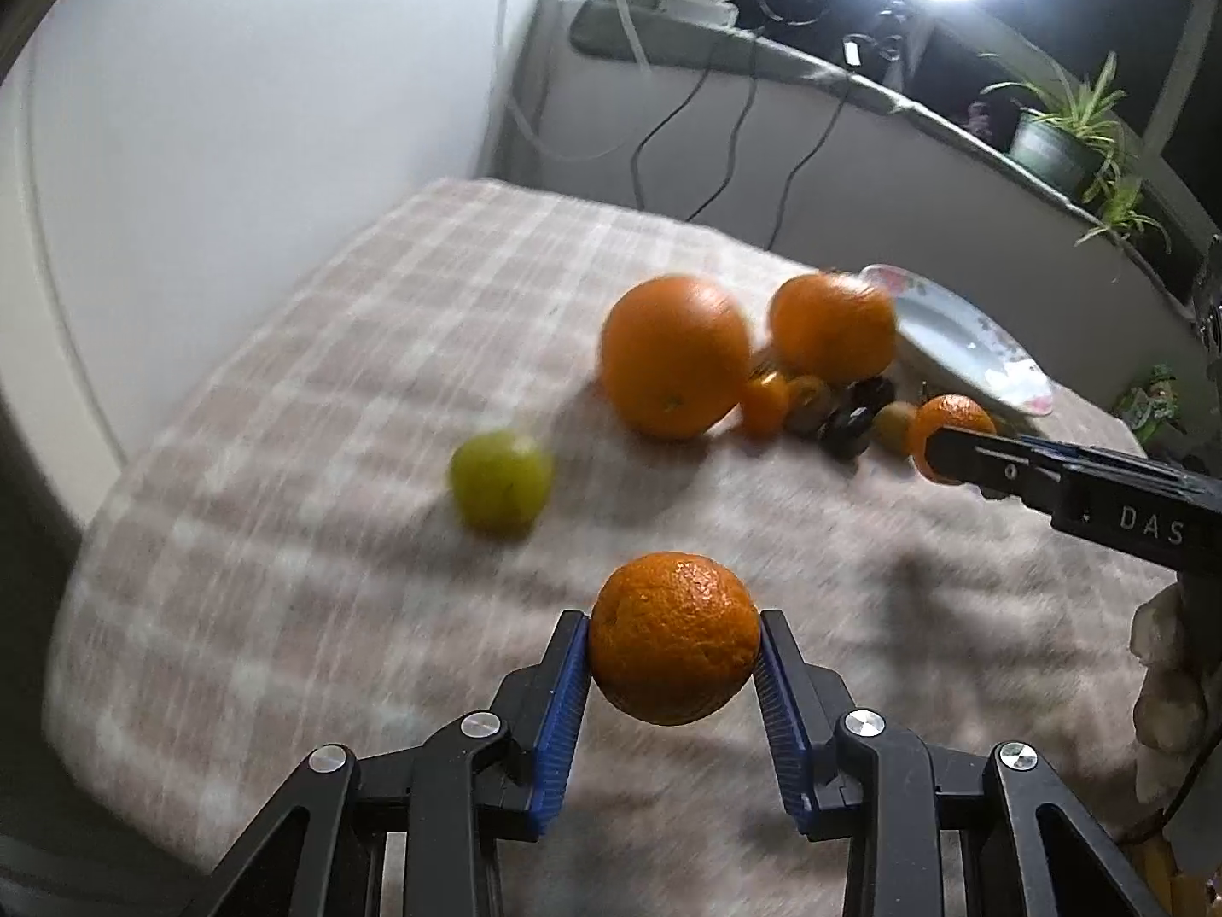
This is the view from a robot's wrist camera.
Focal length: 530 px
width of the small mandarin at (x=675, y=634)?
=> about 3.6 cm
